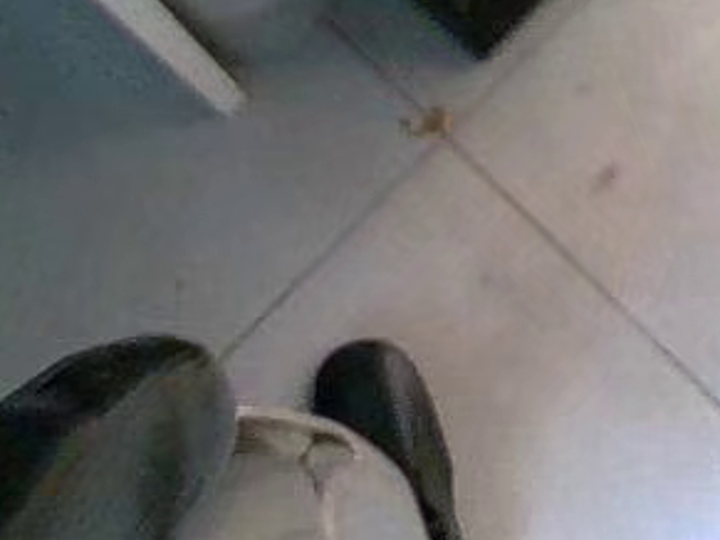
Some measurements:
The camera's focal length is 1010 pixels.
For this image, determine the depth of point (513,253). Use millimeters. 617
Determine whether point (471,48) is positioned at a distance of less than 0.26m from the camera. no
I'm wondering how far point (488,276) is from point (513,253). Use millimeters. 21
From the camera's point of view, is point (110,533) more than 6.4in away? no
